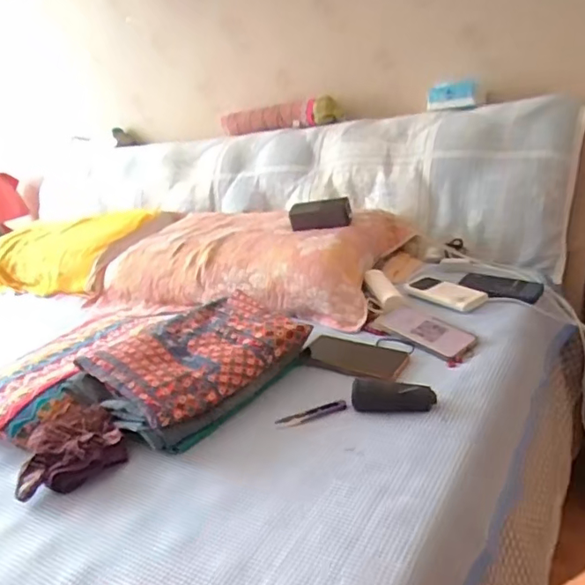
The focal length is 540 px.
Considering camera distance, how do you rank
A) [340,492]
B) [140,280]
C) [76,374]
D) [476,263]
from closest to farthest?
1. [340,492]
2. [76,374]
3. [476,263]
4. [140,280]

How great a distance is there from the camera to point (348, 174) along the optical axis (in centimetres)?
132.6

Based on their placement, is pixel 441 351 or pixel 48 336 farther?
pixel 48 336

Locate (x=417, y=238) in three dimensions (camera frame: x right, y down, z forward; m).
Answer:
(0.279, -0.121, 1.205)

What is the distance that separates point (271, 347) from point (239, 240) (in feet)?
1.290

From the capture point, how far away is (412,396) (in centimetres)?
71.9

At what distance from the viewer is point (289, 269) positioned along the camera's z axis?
1052mm

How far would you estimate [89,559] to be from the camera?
56.0cm

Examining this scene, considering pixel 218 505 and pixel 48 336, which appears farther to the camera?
pixel 48 336

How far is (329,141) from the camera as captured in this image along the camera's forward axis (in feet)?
4.547

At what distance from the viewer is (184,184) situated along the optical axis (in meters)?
1.620

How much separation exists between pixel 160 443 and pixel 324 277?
44.7cm

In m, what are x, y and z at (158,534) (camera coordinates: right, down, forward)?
(-0.145, 0.262, 0.582)

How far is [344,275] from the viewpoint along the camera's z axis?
1.068m

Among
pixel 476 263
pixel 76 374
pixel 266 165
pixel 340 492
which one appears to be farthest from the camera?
pixel 266 165

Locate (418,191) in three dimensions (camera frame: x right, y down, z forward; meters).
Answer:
(0.285, -0.229, 1.220)

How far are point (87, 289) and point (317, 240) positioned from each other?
62.9cm

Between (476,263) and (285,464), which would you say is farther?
(476,263)

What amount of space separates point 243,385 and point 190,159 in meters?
1.076

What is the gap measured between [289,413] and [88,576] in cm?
31.4

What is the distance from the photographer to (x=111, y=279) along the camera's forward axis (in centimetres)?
129.1

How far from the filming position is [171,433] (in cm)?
69.9

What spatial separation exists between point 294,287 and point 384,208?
373 mm
